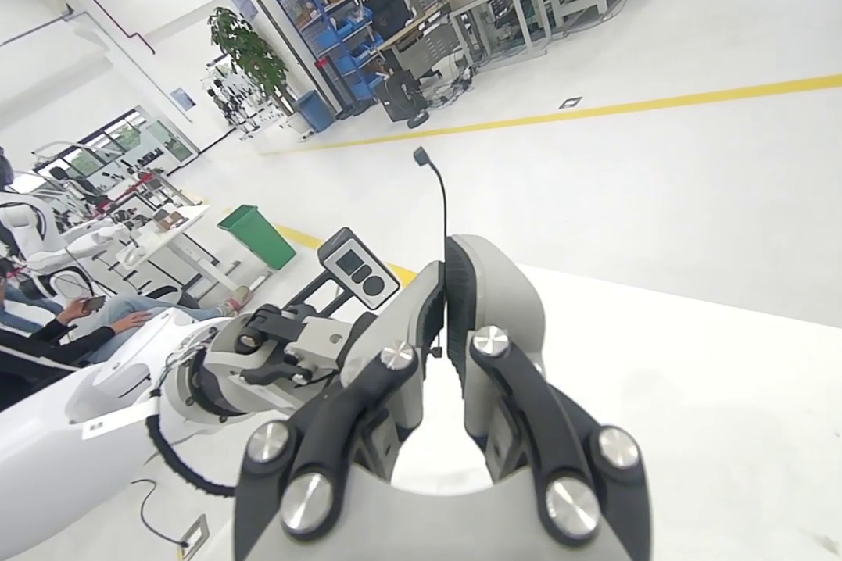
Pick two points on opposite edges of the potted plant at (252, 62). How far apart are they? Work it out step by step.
True span: about 50.7 cm
Edges: (241, 73), (268, 47)
Span in pixels = sqrt((268 - 241)^2 + (73 - 47)^2) = 37 px
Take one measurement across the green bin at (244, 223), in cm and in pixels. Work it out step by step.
True span: about 48.1 cm
Edges: (233, 212), (284, 263)
Span in pixels = sqrt((284 - 233)^2 + (263 - 212)^2) = 72 px
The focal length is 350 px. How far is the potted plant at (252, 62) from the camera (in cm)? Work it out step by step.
Distance = focal length * true span / span in pixels = 350 * 50.7 / 37 = 479.6 cm
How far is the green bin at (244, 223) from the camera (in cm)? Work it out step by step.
Distance = focal length * true span / span in pixels = 350 * 48.1 / 72 = 233.8 cm
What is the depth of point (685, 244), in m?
1.247
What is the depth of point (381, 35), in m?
4.130
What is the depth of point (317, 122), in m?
4.905
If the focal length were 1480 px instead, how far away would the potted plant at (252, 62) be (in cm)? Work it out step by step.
Distance = focal length * true span / span in pixels = 1480 * 50.7 / 37 = 2028.0 cm
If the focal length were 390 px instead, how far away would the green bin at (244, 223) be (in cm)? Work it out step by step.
Distance = focal length * true span / span in pixels = 390 * 48.1 / 72 = 260.5 cm
